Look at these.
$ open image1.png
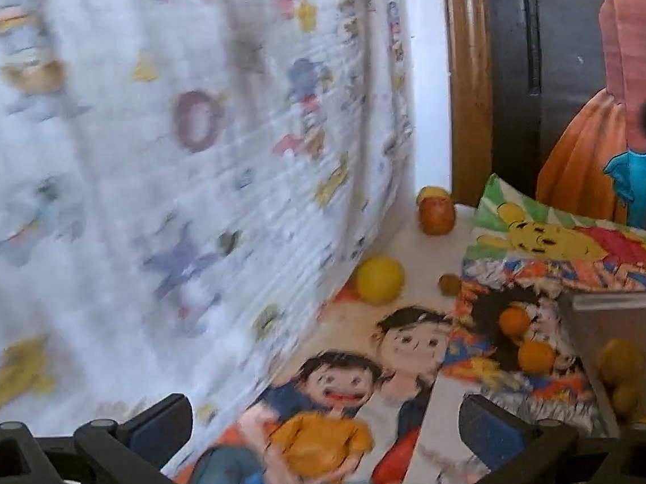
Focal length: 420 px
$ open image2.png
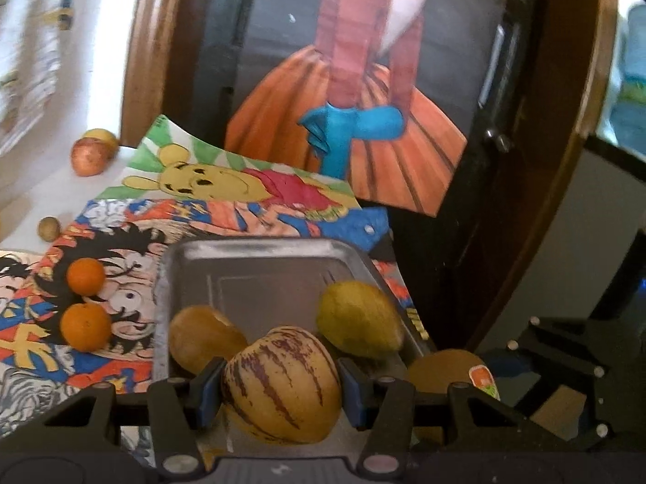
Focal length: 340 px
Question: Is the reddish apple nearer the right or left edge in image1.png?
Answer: right

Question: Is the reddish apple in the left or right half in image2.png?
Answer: left

